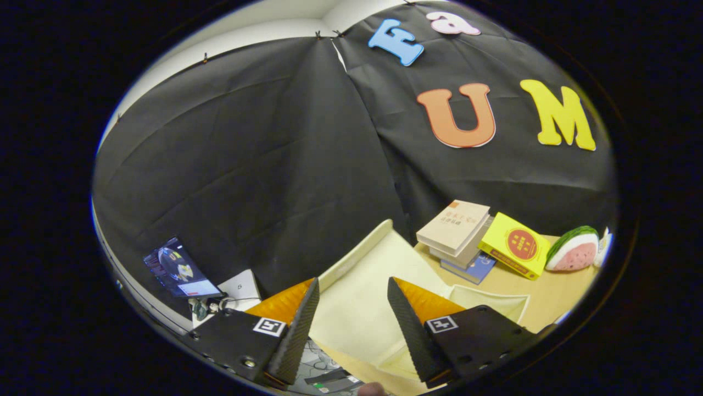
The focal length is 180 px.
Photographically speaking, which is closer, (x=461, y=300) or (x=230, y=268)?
(x=461, y=300)

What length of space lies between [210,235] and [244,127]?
0.577m

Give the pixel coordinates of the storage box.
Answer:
(363, 275)

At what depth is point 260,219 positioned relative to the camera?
0.703m

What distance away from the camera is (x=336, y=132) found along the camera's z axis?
2.543ft

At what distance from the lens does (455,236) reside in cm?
48.8

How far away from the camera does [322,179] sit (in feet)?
2.607

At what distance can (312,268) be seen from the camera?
2.822ft

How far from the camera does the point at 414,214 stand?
3.267 ft

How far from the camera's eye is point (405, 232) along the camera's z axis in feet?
3.440

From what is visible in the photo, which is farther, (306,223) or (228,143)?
(306,223)

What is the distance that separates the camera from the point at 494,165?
540 mm

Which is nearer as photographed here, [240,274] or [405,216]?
[240,274]

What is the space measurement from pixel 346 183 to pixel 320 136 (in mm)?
287

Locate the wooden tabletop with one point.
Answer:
[554, 291]

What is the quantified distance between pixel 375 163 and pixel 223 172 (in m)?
0.732

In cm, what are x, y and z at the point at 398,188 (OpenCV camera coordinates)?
(23.7, -7.8, 98.6)

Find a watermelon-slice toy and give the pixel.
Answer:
(574, 250)

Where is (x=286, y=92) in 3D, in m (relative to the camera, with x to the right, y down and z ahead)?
(-0.325, -0.578, 0.624)

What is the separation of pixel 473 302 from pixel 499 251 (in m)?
0.205

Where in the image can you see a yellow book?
(516, 245)
